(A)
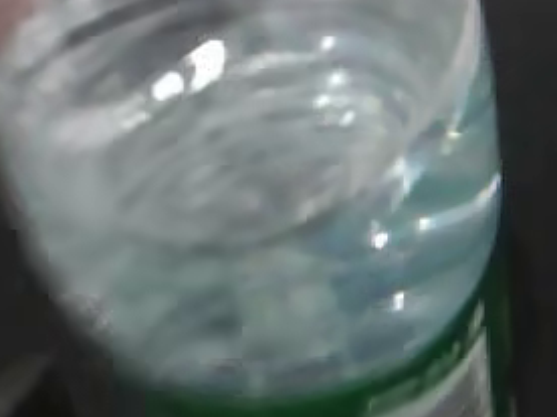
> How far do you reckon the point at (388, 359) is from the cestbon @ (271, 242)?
0.8 inches
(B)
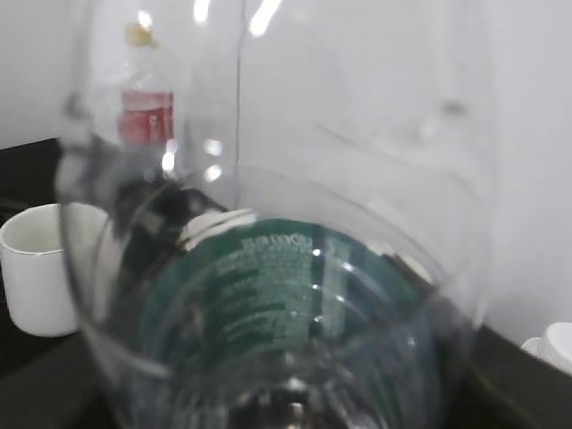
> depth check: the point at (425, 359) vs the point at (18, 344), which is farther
The point at (18, 344)
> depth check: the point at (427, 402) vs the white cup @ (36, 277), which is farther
The white cup @ (36, 277)
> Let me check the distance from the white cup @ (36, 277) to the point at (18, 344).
2.2 inches
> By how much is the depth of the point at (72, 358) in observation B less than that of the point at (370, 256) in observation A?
1.2 inches
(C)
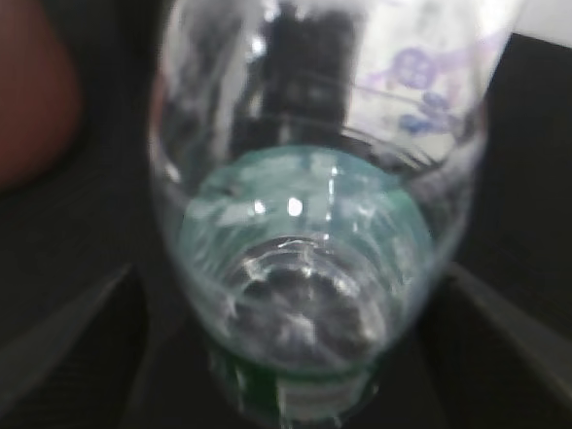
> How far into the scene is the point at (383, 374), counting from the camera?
6.3 inches
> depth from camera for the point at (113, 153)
8.0 inches
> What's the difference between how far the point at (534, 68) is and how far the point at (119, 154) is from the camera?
1.4 inches
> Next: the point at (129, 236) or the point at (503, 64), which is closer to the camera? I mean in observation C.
The point at (129, 236)
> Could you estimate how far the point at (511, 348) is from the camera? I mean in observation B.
2.9 inches
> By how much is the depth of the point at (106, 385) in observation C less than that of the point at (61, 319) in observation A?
4.5 inches
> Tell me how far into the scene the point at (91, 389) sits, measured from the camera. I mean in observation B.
2.6 inches
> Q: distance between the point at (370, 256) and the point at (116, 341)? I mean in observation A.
1.3 inches
